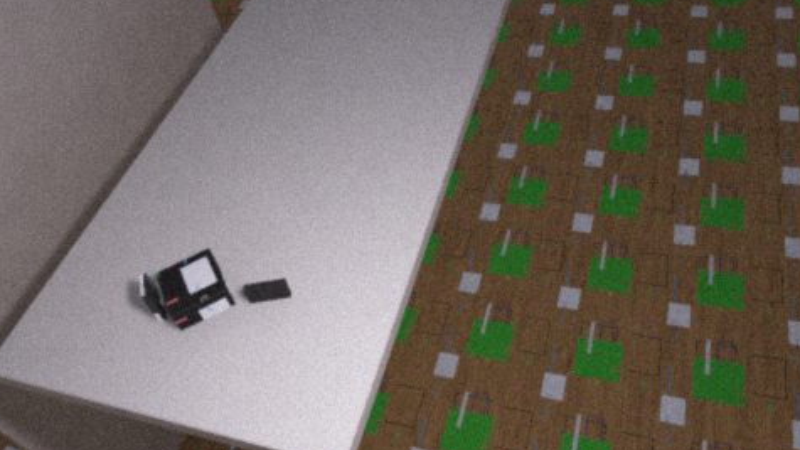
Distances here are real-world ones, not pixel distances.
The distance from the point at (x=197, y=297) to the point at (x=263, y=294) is 0.08 metres.
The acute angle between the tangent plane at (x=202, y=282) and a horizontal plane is 0 deg.
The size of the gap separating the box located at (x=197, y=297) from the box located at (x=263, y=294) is 0.02 metres.
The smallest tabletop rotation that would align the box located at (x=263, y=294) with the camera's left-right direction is 5 deg.
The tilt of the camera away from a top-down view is 42 deg.
